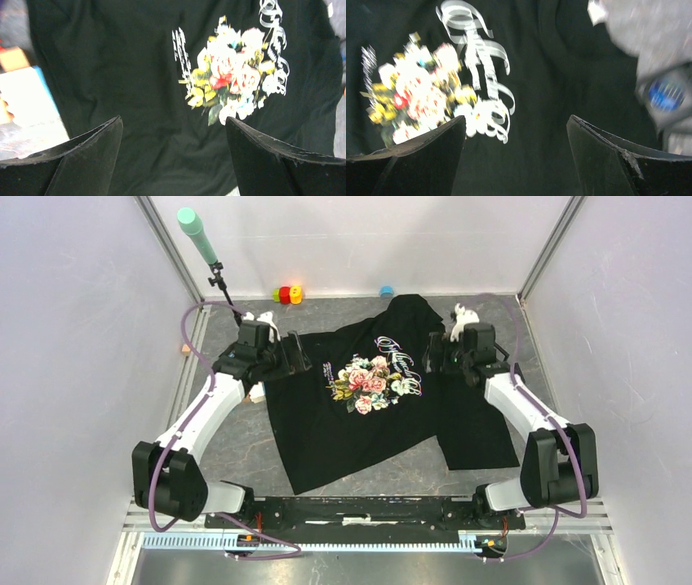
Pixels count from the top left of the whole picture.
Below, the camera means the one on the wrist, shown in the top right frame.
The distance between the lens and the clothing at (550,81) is 26.6 centimetres.
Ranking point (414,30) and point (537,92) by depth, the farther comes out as point (414,30).
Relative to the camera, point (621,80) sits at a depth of 24.6 centimetres.
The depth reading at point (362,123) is 32.7 centimetres.
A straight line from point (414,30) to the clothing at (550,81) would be 26.2 centimetres long.
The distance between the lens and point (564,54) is 26.2 centimetres.
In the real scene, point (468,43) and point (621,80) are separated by 24.3 centimetres, point to point.
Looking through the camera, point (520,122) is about 27.4 centimetres away.
